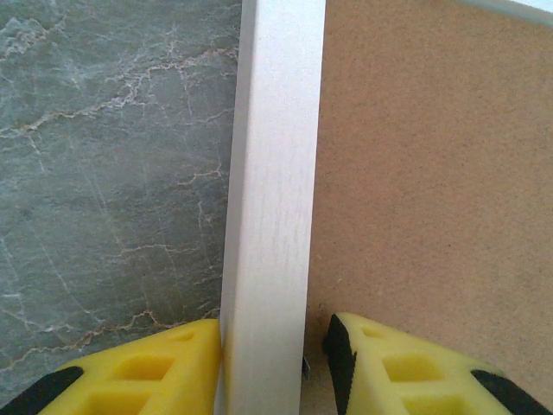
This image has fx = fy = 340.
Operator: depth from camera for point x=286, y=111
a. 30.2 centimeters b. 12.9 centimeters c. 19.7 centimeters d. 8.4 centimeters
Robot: d
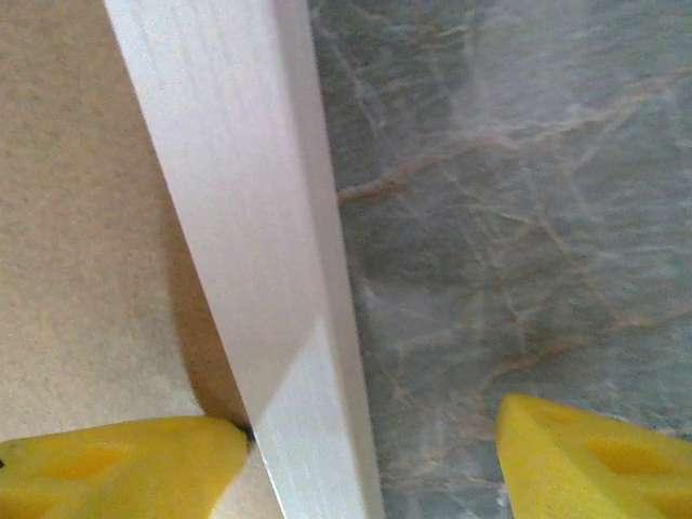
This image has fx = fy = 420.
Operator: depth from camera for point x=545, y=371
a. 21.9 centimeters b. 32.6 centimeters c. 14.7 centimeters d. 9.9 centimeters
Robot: d
